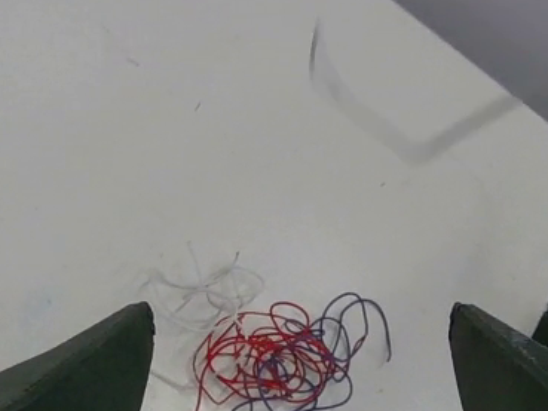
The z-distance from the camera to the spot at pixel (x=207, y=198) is 468 millimetres.
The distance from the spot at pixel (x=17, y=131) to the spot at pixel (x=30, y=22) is 115 millimetres.
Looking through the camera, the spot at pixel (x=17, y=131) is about 456 millimetres away.
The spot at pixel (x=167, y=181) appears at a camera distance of 467 millimetres.
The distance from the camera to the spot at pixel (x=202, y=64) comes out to 541 millimetres.
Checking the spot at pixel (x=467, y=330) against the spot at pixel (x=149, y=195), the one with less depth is the spot at pixel (x=467, y=330).
